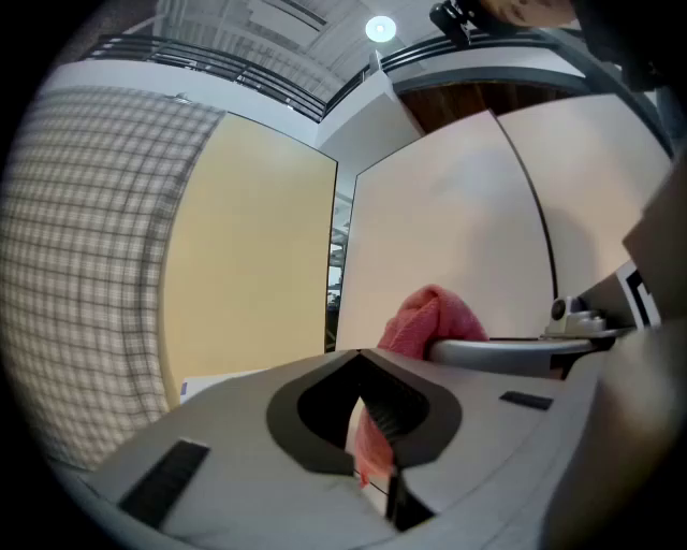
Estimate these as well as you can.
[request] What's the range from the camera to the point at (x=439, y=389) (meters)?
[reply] That's 0.054 meters.
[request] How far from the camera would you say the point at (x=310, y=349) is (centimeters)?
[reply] The camera is 70.9 centimeters from the point at (x=310, y=349).
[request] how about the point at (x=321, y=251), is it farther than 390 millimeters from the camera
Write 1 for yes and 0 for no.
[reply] 1
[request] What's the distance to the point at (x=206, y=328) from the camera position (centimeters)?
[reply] It's roughly 45.2 centimeters from the lens.
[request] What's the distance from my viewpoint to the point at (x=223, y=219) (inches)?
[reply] Roughly 20.1 inches.
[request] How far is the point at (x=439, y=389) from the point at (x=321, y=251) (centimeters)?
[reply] Around 76.2 centimeters.
